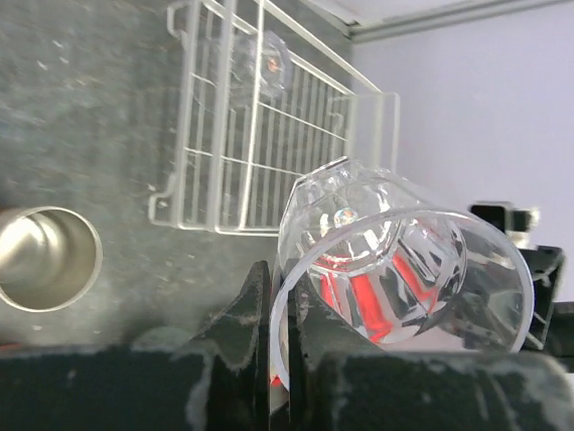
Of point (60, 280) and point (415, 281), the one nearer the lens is point (415, 281).
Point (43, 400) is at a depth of 0.032 m.
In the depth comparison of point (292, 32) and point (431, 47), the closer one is point (292, 32).
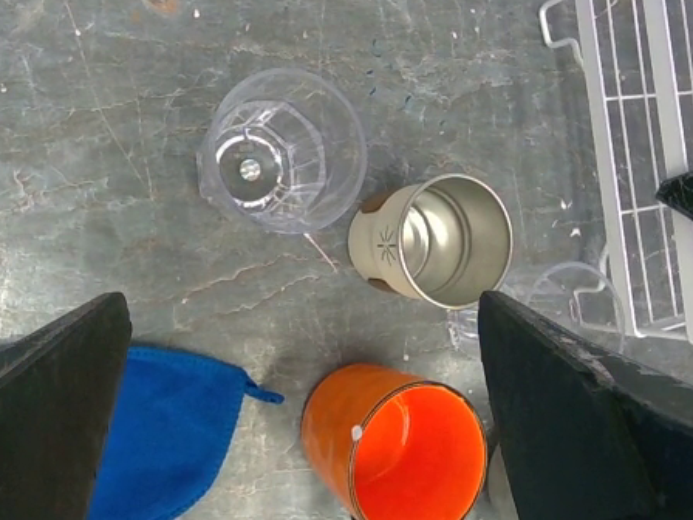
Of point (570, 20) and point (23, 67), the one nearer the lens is point (23, 67).
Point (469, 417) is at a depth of 0.352 m.
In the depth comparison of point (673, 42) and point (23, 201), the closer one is point (23, 201).
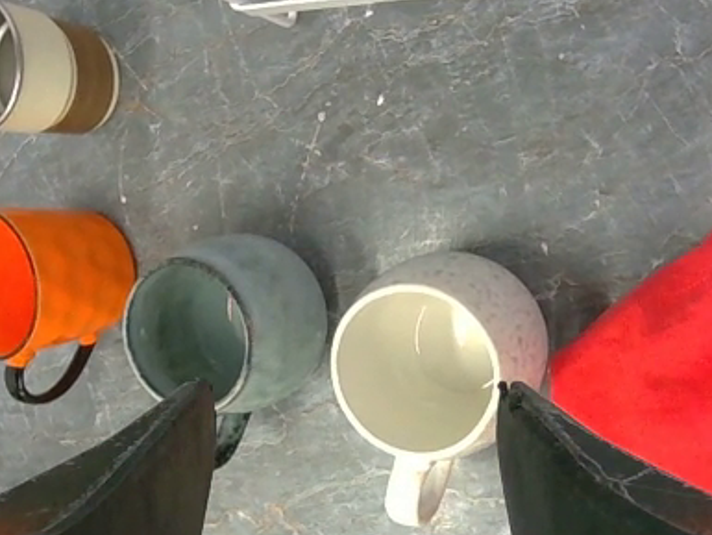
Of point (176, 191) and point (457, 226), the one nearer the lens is point (457, 226).
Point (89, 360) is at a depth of 0.509 m.
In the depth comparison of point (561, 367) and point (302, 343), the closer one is point (561, 367).
